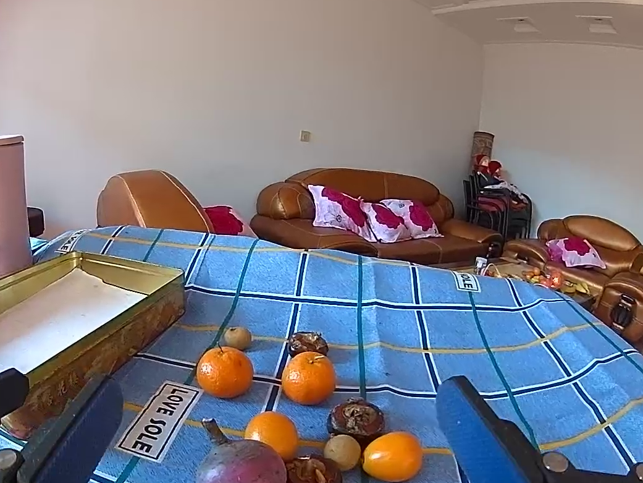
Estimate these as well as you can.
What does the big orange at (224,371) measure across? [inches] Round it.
2 inches

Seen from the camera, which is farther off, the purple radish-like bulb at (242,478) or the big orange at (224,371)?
the big orange

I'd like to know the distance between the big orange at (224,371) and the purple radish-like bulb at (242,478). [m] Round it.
0.13 meters

